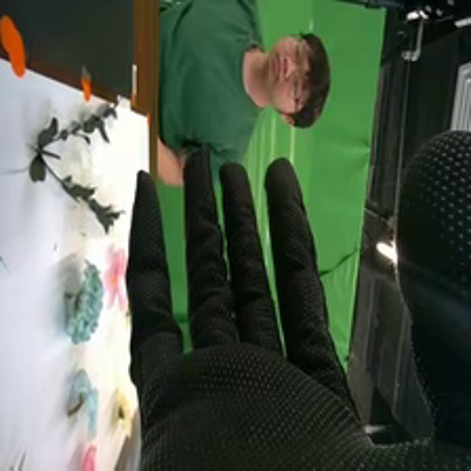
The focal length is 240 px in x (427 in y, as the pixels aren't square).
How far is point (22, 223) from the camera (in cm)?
17.7
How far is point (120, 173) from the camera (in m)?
0.34
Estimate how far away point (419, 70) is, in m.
2.18
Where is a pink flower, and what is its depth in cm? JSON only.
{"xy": [114, 282], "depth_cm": 32.9}
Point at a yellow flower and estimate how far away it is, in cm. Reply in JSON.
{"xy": [120, 413], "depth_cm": 34.6}
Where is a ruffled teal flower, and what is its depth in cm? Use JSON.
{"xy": [85, 310], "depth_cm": 22.3}
